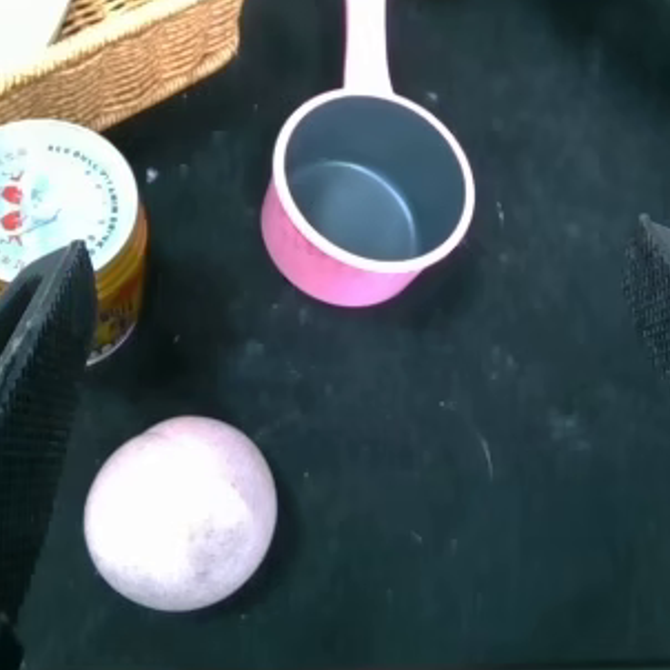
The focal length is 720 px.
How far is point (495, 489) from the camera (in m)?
0.319
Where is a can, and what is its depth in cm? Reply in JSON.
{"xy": [41, 183], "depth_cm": 23.3}
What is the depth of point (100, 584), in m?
0.269
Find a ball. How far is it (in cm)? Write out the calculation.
Pixel: (178, 511)
Opposite edges: (93, 560), (270, 472)
Size in pixels = √((270 - 93)² + (560 - 472)²) = 198 px
Physical size ≈ 6.7 cm
Distance from the camera = focal length × physical size / size in pixels = 720 × 6.7 / 198 = 24.4 cm
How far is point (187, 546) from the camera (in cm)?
23.9
